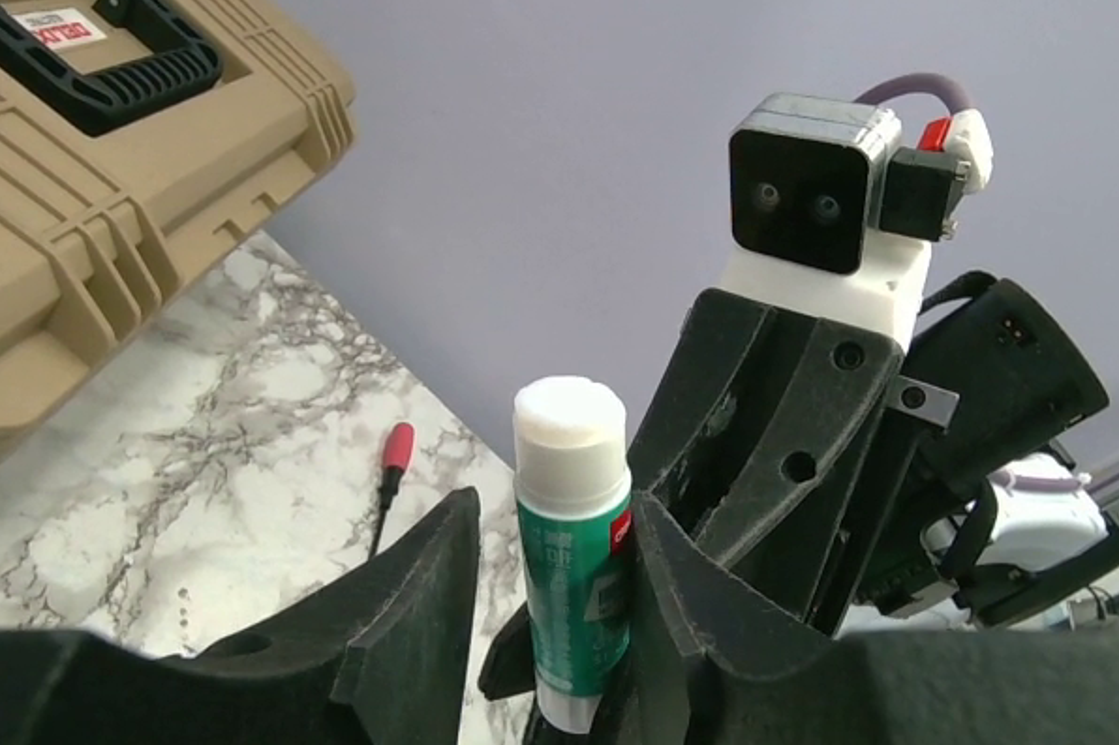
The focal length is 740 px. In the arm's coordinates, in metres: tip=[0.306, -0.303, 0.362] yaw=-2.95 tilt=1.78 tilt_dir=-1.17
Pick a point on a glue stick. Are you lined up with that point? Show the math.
Glue stick: pixel (571, 451)
Where the gripper would land, going straight down: below the image
Offset right in the image: about -0.018 m
Offset up in the image: about -0.025 m (as if seen from straight overhead; perspective puts the point's pixel above the landing spot)
Image right, in the arm's axes = (cos(yaw), sin(yaw)) = (cos(-2.95), sin(-2.95)) = (-0.982, -0.190)
Image up, in the arm's axes = (-sin(yaw), cos(yaw)) = (0.190, -0.982)
Move = offset right * image right + offset up * image up = -0.018 * (-0.982, -0.190) + (-0.025) * (0.190, -0.982) = (0.013, 0.028) m
Goal = tip + move = (0.306, -0.303) + (0.013, 0.028) = (0.319, -0.275) m
Distance to move = sqrt(0.013^2 + 0.028^2) = 0.031 m
Lined up (within 0.02 m)? 0.031 >= 0.02, so no
